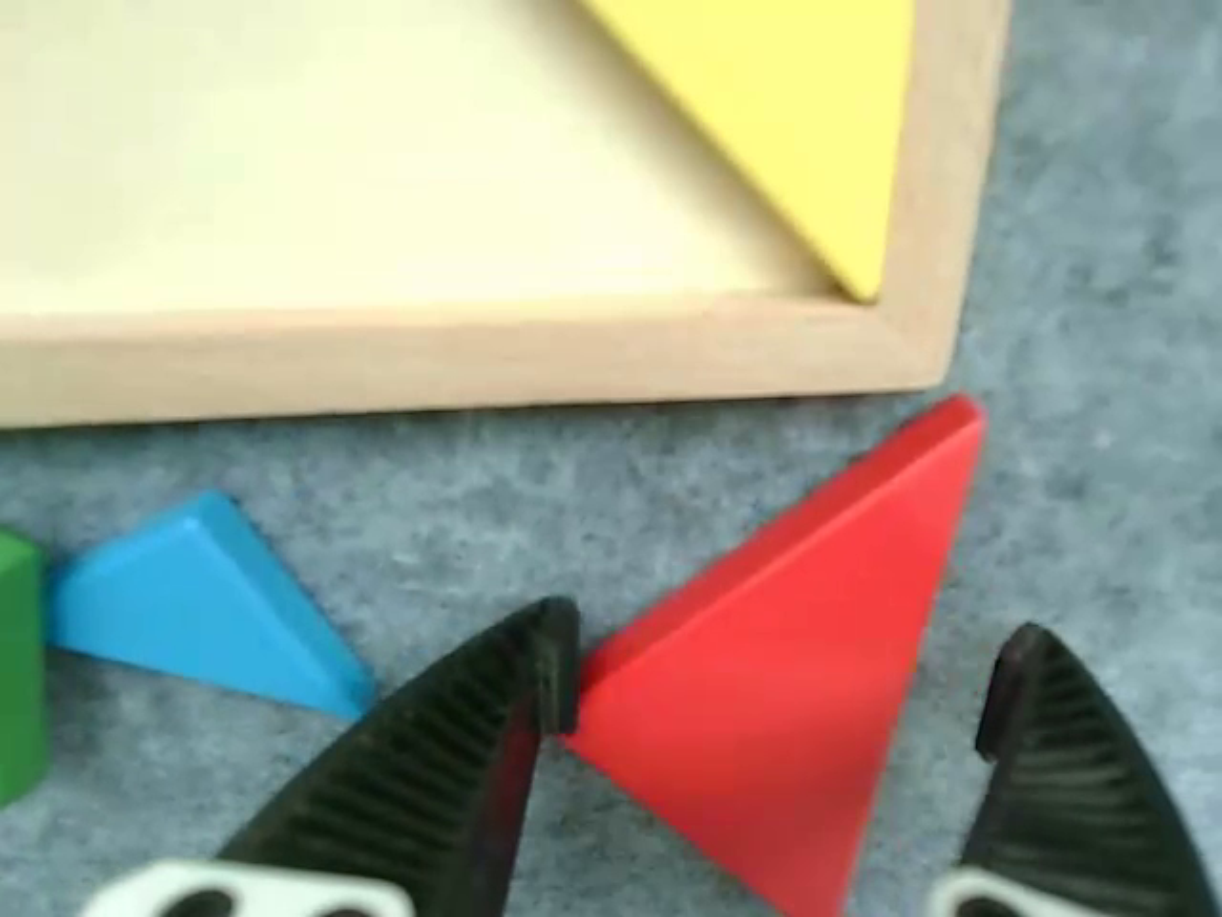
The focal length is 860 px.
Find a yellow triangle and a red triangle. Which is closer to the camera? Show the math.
Yellow triangle: pixel (772, 106), depth ≈ 8.0 cm
Red triangle: pixel (802, 707), depth ≈ 11.4 cm
Compare the depths: 8.0 < 11.4
Answer: yellow triangle
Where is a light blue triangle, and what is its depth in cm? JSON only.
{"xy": [201, 608], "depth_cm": 10.3}
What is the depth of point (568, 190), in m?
0.089
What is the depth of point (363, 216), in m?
0.090
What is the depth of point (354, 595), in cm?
11.4
